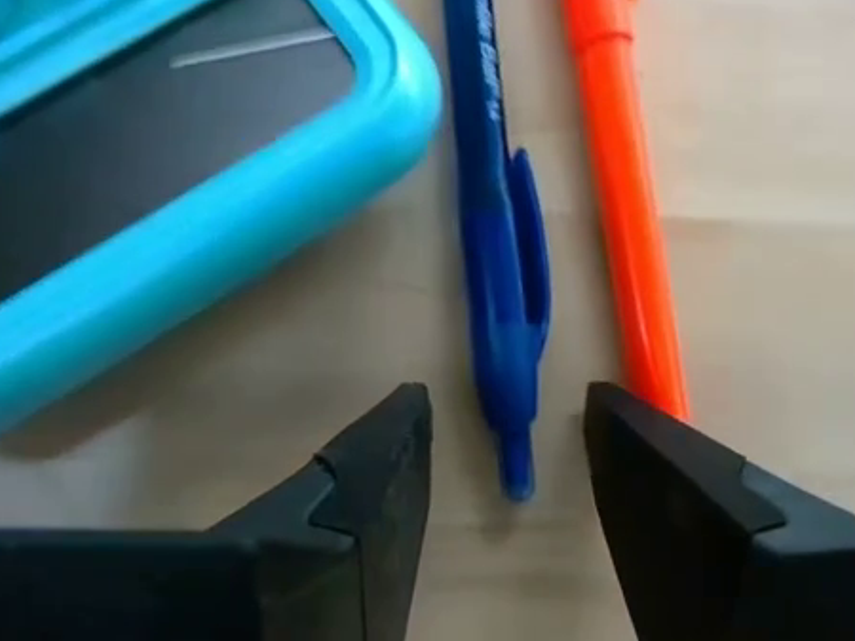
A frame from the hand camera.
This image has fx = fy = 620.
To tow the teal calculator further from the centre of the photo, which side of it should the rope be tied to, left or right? left
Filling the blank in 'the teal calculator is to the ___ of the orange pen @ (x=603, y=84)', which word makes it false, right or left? right
